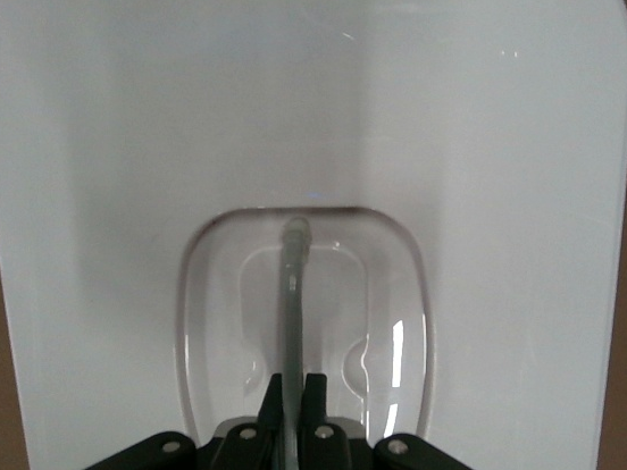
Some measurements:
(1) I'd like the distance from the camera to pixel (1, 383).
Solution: around 18.8 cm
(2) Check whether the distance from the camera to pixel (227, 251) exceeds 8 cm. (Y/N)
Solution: Y
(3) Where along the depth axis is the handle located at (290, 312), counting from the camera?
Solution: around 15.8 cm
